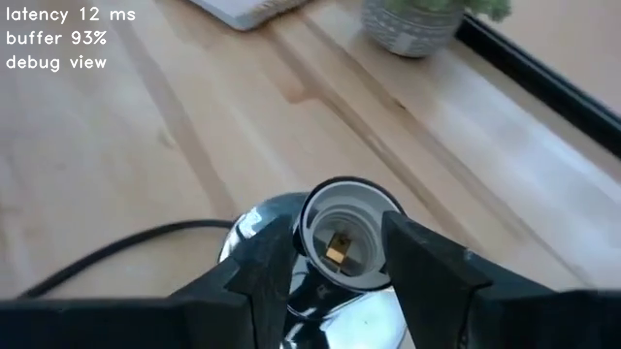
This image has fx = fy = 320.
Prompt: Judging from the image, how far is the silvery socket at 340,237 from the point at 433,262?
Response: ~2.0 inches

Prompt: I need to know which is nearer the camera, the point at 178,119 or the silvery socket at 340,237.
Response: the silvery socket at 340,237

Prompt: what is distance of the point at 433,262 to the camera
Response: ~2.8 inches

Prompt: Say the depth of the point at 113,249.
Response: ~6.4 inches

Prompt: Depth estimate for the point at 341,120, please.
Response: ~9.3 inches

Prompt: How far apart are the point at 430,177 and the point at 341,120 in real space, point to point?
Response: ~3.0 inches

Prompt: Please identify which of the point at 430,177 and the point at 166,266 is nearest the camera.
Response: the point at 166,266

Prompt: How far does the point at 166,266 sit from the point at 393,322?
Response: ~4.6 inches

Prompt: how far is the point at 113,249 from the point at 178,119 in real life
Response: ~3.6 inches

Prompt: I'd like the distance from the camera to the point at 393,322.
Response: ~6.0 inches

